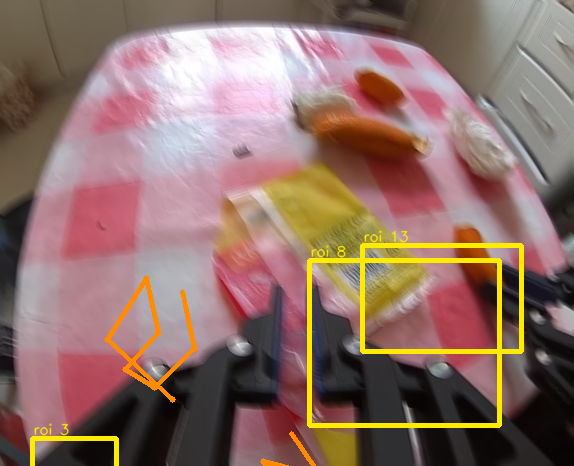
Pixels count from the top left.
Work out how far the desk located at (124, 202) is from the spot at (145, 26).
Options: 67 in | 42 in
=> 42 in
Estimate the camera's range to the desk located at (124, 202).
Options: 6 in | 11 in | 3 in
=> 6 in
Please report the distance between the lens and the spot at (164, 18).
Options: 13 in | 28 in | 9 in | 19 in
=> 28 in
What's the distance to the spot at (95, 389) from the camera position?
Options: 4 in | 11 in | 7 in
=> 4 in
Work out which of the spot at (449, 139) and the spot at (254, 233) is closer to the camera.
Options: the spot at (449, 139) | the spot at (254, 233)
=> the spot at (254, 233)
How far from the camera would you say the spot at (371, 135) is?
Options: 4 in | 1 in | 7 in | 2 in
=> 7 in
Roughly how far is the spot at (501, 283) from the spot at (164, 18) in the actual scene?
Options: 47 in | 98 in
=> 47 in
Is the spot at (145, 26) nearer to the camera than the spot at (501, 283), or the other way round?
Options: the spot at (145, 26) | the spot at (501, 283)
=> the spot at (501, 283)
